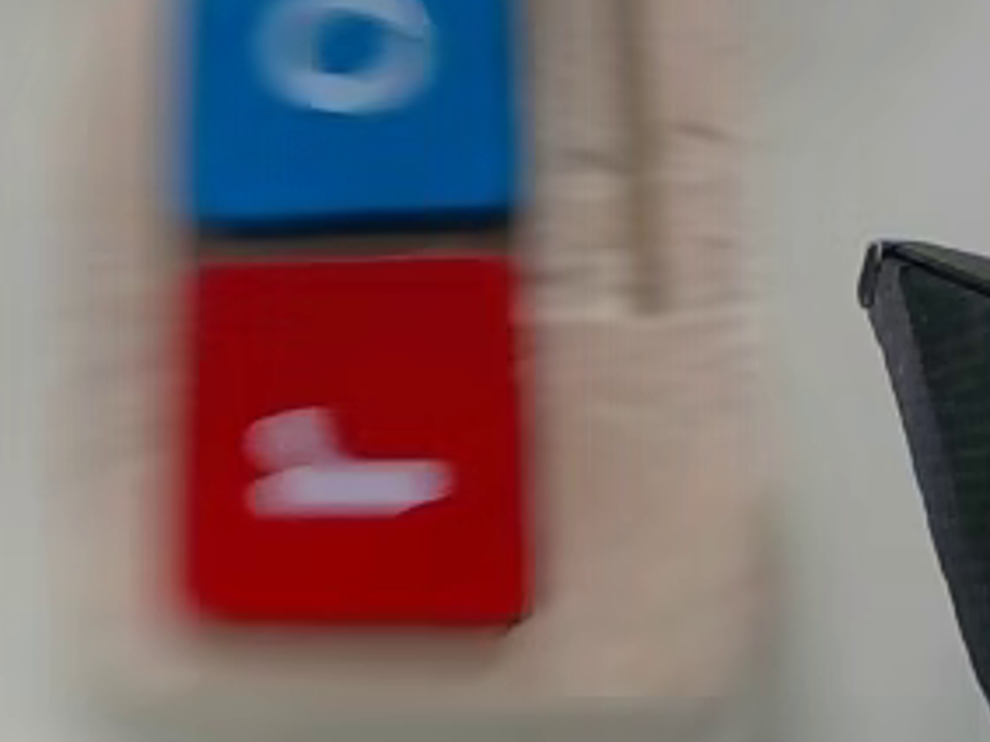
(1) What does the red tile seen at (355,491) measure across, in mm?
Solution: The red tile seen at (355,491): about 32 millimetres.
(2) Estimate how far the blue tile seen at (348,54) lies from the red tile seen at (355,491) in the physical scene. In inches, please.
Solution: About 1.8 inches.
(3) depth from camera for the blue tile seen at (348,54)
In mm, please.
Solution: Roughly 143 millimetres from the viewpoint.
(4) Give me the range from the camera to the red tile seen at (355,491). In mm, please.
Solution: Around 129 millimetres.
